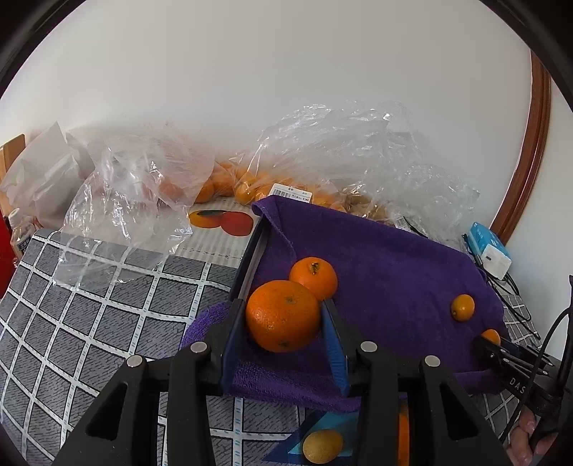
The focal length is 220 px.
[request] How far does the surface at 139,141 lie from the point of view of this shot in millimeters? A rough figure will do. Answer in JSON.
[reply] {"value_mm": 224}
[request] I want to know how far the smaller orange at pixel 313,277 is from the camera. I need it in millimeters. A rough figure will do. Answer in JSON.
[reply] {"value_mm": 169}
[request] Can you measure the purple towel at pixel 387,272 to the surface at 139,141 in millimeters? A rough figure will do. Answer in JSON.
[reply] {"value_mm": 363}
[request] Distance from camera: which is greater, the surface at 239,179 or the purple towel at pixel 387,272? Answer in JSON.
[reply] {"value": "surface at 239,179"}
